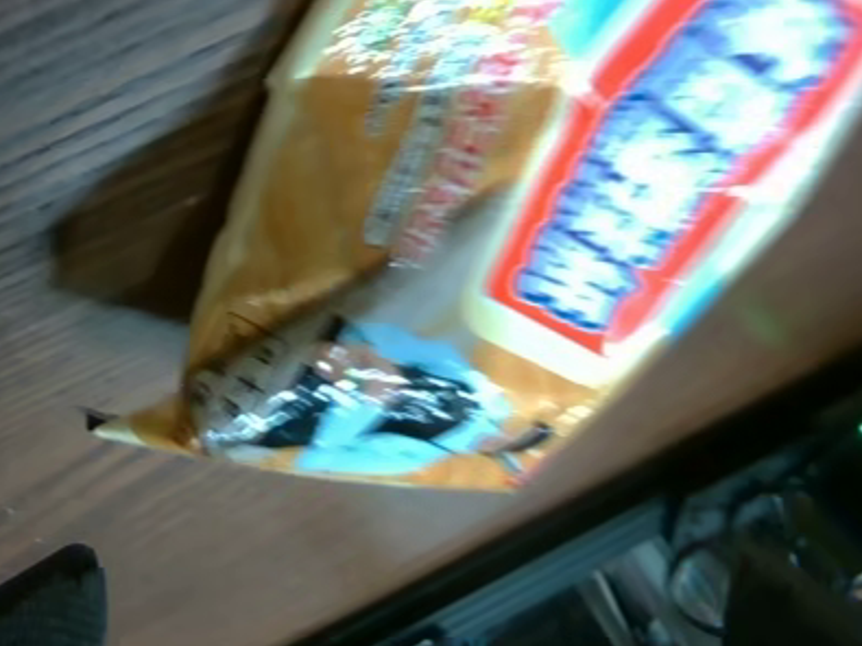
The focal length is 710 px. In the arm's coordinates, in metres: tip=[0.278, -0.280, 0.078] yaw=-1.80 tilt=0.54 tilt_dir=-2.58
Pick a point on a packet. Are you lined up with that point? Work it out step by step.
Packet: pixel (577, 199)
Going straight down, the gripper lands at: (277, 302)
Offset right in the picture ≈ 0.060 m
Offset up in the picture ≈ 0.009 m
Picture right, in the arm's axes = (cos(yaw), sin(yaw)) = (cos(-1.80), sin(-1.80)) = (-0.227, -0.974)
Picture up, in the arm's axes = (-sin(yaw), cos(yaw)) = (0.974, -0.227)
Move = offset right × picture right + offset up × picture up = 0.060 × (-0.227, -0.974) + 0.009 × (0.974, -0.227) = (-0.005, -0.060) m
Goal = tip + move = (0.278, -0.280) + (-0.005, -0.060) = (0.273, -0.340) m
Length of the move = √((-0.005)² + (-0.060)²) = 0.060 m
Lined up (within 0.02 m)? 0.060 ≥ 0.02, so no
